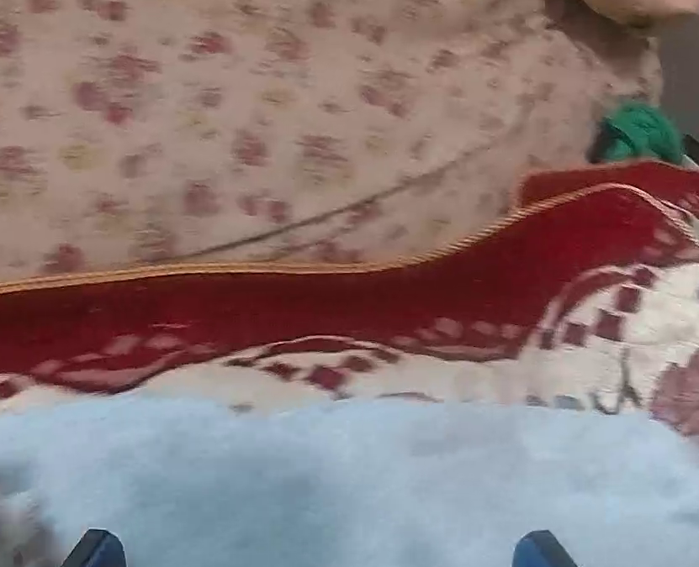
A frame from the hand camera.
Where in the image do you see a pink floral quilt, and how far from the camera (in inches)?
column 156, row 61, 15.1 in

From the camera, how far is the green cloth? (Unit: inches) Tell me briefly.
Close to 23.4 in.

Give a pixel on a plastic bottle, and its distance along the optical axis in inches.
There isn't a plastic bottle in this view.

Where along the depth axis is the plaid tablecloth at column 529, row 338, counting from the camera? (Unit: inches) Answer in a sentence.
This image doesn't seem to have a plaid tablecloth in it.

